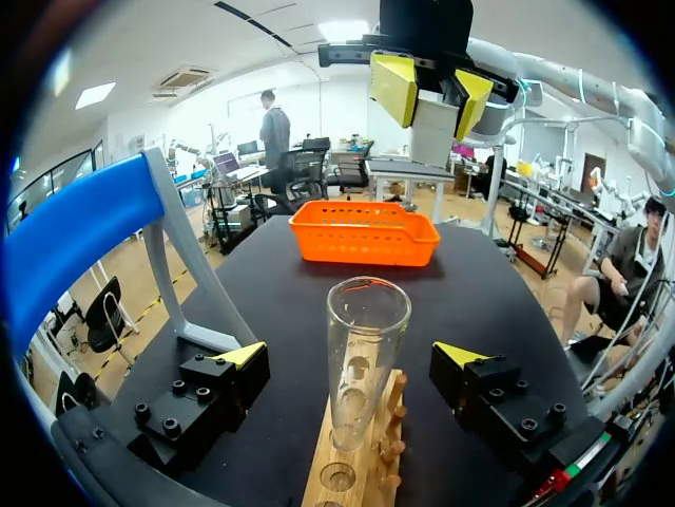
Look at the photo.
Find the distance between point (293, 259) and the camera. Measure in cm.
About 46.9 cm
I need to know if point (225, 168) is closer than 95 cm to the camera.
No
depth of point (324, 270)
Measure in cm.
About 43.3 cm
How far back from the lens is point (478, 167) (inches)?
About 145.9 in
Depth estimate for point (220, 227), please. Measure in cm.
About 220.0 cm
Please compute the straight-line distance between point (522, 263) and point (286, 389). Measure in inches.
About 99.9 in
